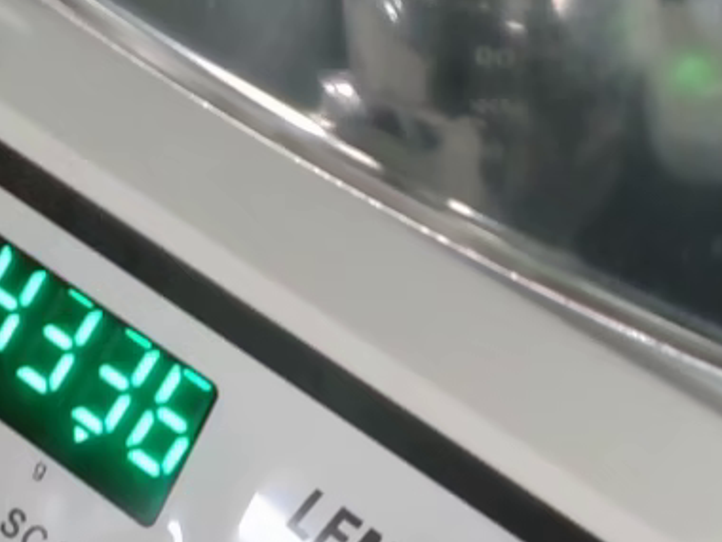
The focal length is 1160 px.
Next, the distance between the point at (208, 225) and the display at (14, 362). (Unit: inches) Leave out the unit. 1.6
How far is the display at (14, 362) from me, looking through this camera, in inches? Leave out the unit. 7.1
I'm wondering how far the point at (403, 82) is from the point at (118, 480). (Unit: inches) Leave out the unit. 2.9
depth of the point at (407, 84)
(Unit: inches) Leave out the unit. 6.1
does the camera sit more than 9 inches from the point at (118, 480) nope
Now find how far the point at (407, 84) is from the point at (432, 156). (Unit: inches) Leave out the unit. 0.5
